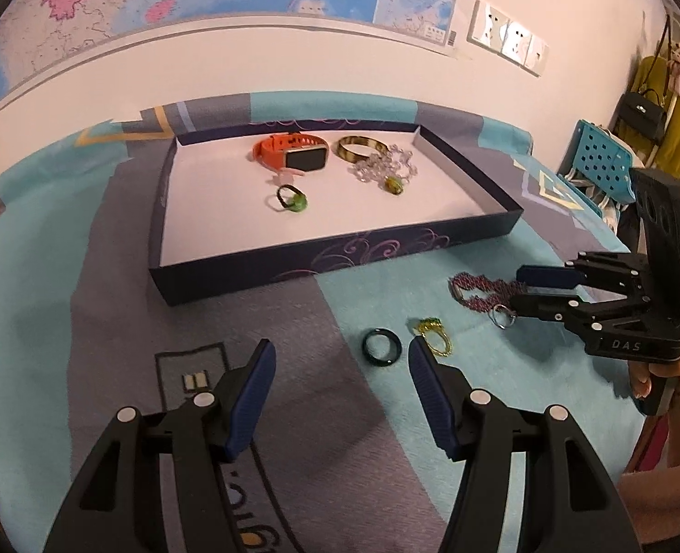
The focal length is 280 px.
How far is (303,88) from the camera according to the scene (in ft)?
1.039

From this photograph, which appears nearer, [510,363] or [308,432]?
[308,432]

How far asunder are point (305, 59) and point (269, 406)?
1.247 feet

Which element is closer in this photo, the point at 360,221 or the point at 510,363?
the point at 510,363

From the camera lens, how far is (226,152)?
253 mm

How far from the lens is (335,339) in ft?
0.486

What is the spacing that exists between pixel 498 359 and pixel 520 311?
4.4cm

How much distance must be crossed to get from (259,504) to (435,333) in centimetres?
13.2

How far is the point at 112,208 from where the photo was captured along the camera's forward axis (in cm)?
18.2

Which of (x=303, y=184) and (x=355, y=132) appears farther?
(x=355, y=132)

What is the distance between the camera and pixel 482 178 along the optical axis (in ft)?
0.851

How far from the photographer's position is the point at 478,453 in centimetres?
5.3

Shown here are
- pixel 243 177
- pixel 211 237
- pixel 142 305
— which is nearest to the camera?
pixel 142 305

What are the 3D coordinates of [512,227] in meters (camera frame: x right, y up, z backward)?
(0.168, 0.047, -0.235)

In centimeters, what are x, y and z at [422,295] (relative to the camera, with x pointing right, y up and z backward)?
(5.3, -1.2, -17.7)

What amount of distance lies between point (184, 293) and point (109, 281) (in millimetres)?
66

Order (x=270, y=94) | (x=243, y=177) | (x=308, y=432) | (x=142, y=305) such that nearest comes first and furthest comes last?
(x=308, y=432), (x=142, y=305), (x=243, y=177), (x=270, y=94)

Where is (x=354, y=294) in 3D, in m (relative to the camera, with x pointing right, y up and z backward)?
(0.009, -0.011, -0.170)

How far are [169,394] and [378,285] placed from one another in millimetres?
137

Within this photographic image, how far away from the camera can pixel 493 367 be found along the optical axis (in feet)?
0.485

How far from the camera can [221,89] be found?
0.905 feet

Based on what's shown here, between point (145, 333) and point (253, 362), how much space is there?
8.2cm

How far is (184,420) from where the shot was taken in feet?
0.205
